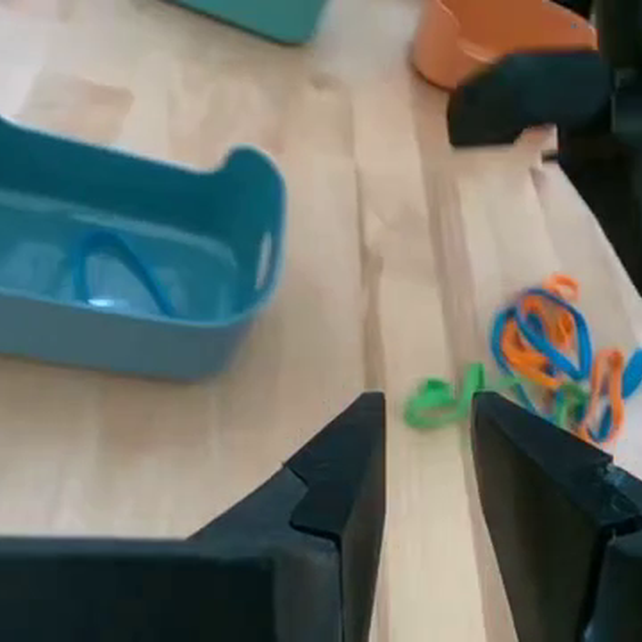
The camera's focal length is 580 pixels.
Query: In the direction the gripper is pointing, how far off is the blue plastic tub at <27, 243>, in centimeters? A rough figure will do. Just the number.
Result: 16
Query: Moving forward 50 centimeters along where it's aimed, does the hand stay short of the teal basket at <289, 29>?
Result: No
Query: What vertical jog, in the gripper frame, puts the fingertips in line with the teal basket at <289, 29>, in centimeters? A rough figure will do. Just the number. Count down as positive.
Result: -12
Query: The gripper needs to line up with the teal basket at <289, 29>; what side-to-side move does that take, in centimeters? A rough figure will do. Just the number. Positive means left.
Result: 7
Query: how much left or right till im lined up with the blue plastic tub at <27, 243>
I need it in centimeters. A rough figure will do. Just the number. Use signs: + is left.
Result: 17
